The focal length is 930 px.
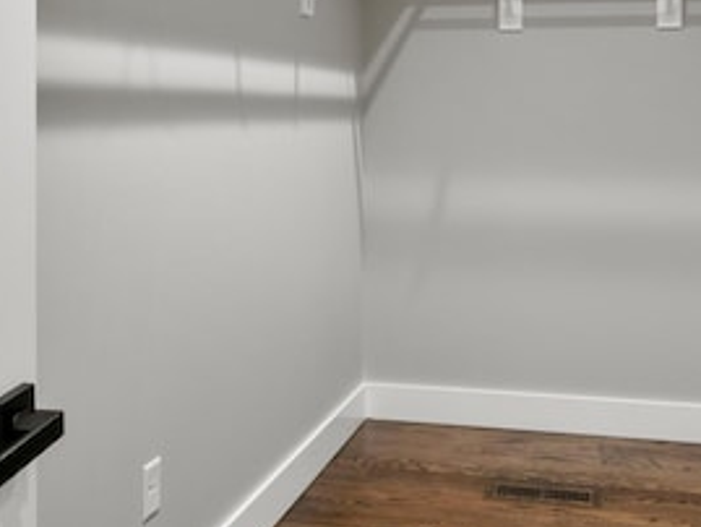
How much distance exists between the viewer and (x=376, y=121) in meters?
3.46

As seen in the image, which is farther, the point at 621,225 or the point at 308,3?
the point at 621,225

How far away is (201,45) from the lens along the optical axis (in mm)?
2105

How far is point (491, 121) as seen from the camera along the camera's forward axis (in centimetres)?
336

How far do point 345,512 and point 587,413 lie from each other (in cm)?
108

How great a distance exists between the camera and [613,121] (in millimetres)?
3251

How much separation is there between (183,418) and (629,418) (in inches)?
72.5

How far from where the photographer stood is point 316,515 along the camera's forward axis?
2783 mm

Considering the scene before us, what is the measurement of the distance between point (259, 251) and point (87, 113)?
2.99 feet

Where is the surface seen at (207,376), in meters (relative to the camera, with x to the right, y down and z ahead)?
(-0.34, 0.26, 2.28)

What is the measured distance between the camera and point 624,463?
3.14 m

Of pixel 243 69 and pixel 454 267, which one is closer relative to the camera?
pixel 243 69

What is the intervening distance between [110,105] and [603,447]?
224 centimetres

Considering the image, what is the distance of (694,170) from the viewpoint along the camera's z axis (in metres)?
3.21

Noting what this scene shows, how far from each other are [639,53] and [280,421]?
1.76 meters

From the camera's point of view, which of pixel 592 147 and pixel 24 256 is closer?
pixel 24 256

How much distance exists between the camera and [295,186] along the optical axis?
9.15 ft

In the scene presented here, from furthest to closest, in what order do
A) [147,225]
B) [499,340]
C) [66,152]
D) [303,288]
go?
1. [499,340]
2. [303,288]
3. [147,225]
4. [66,152]

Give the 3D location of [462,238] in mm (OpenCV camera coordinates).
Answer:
(420, -98, 3459)

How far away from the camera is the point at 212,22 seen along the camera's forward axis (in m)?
2.15

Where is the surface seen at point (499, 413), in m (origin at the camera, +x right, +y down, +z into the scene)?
(0.55, 0.54, 3.50)

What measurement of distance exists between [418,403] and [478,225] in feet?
2.32

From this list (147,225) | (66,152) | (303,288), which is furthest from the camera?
(303,288)
